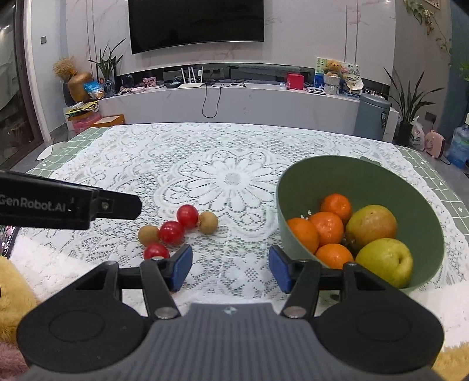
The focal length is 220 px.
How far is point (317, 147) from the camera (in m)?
0.469
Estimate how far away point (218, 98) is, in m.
1.631
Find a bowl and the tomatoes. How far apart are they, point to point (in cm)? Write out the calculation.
Bowl: at (286, 188), depth ≈ 23.3 cm
Tomatoes: at (172, 232), depth ≈ 24.8 cm
Gap across the image ≈ 13.8 cm
Depth gap = 24.8 − 23.3 = 1.5 cm
Straight-line distance = √(gap across the image² + depth gap²) = √(13.8² + 1.5²) = 13.9 cm
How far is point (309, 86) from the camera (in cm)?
163.1
